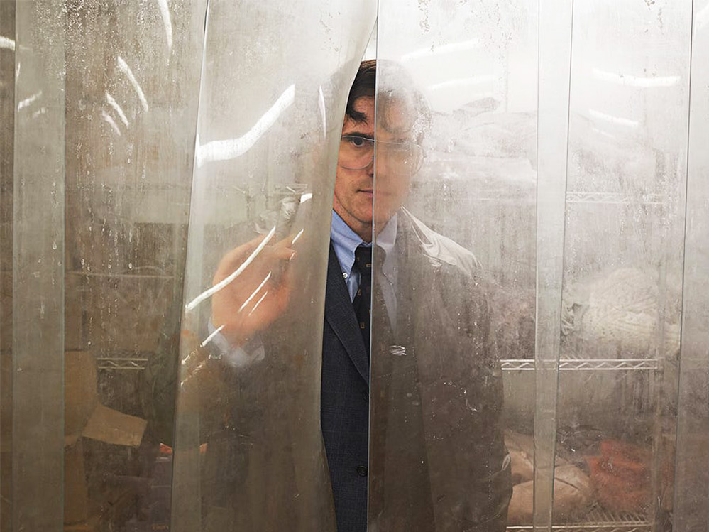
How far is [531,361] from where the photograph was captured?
1127mm

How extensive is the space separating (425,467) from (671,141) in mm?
699

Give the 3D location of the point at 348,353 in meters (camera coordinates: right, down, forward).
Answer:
(-0.01, 0.17, 1.25)

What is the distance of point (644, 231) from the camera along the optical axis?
114 cm

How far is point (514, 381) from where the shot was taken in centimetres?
113

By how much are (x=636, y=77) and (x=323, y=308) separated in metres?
0.66

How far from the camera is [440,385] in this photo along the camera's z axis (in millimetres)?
1113

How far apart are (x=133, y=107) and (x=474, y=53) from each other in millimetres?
567

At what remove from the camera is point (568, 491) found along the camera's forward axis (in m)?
1.15

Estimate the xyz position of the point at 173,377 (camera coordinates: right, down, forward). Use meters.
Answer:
(-0.30, 0.19, 1.10)

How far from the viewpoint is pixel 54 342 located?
3.55ft

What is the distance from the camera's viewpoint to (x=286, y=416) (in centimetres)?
110

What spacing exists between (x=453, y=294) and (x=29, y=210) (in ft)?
2.32

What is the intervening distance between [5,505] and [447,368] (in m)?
0.77

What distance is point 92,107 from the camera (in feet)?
3.54

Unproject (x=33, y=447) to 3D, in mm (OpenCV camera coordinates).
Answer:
(-525, 296, 1084)

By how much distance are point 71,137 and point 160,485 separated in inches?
23.3

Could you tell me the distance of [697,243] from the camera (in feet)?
3.77
